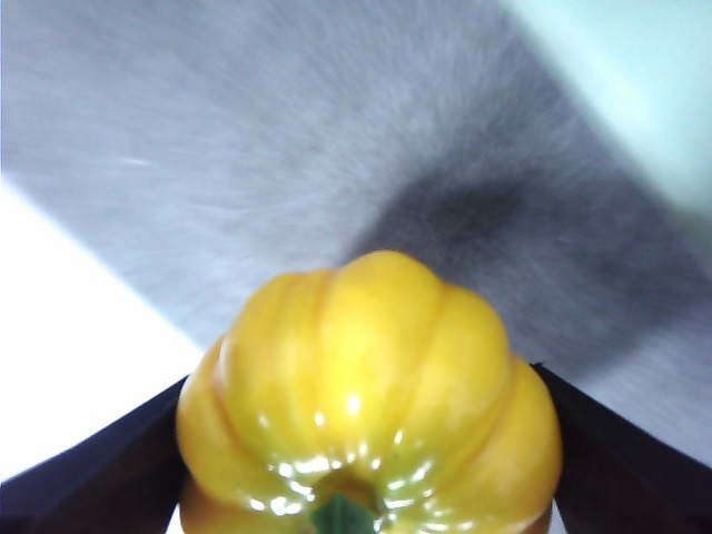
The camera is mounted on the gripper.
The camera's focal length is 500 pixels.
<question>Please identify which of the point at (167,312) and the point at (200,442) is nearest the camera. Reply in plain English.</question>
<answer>The point at (200,442) is nearer.</answer>
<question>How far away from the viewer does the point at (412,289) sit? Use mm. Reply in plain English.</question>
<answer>Its depth is about 85 millimetres.</answer>
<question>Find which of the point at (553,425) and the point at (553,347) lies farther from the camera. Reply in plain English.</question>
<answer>The point at (553,347) sits farther back.</answer>
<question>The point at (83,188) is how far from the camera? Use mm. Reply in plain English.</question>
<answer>Approximately 170 millimetres.</answer>
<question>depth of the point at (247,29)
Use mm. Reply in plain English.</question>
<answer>The point at (247,29) sits about 143 millimetres away.</answer>
